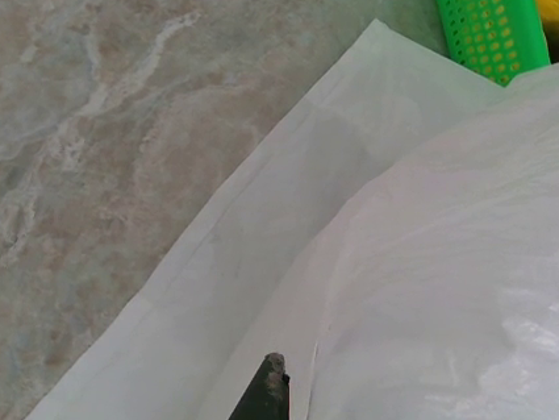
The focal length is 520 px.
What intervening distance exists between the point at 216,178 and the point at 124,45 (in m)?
0.089

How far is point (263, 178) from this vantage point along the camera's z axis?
1.007 ft

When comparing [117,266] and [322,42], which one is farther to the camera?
[322,42]

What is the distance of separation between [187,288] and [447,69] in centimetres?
23.7

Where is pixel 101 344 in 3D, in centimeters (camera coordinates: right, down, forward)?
(-8.8, 6.7, 26.0)

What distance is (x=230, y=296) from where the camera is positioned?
0.947 ft

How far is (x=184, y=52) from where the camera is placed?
0.299 m

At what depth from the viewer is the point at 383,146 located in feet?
1.128

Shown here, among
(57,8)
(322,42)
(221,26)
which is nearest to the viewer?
(57,8)

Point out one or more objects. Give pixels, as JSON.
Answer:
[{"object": "bag film", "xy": [312, 412]}]

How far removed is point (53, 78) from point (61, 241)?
8.5 centimetres

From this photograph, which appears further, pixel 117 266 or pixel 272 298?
pixel 272 298

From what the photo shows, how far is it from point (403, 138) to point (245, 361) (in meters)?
0.180

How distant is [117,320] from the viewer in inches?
10.40

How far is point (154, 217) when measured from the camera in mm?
279

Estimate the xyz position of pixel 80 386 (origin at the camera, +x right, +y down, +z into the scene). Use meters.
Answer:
(-0.096, 0.086, 0.253)

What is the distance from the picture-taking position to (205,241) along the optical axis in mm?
288

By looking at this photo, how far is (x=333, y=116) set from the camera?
0.332 meters
